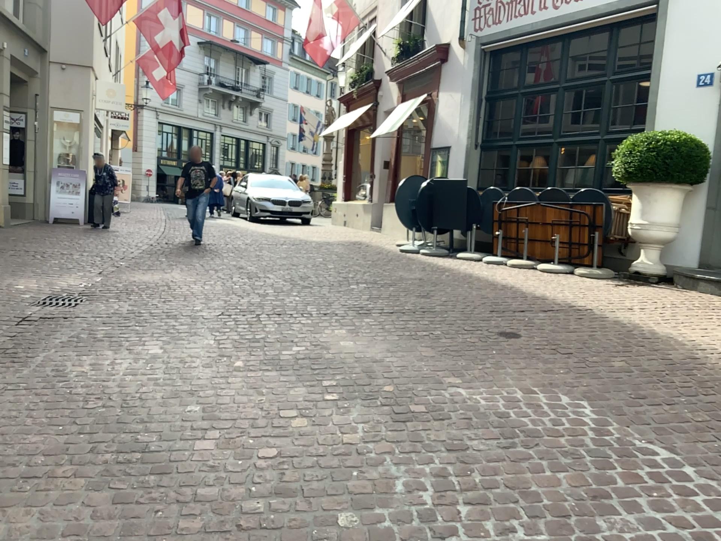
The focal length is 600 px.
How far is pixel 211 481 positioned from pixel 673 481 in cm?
189

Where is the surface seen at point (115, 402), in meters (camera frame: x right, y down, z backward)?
(-1.27, 0.70, -3.20)

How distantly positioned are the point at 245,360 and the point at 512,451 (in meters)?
1.85

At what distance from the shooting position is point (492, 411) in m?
3.15

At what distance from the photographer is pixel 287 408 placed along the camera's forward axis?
10.4 ft

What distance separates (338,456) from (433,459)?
1.38 ft

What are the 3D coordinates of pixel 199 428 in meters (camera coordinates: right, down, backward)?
(-0.75, 0.76, -2.92)

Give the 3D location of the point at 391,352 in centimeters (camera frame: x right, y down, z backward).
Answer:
(25, 56, -414)

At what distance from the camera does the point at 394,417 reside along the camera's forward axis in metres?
3.07

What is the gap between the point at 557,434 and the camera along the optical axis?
2.90 m

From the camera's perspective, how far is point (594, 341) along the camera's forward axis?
14.7ft

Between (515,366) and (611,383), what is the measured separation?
0.58m

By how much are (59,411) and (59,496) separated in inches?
32.8

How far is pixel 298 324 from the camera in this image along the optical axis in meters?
4.80

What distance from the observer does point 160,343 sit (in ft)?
13.9

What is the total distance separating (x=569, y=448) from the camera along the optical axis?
2.76 metres

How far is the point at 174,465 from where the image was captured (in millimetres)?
2584
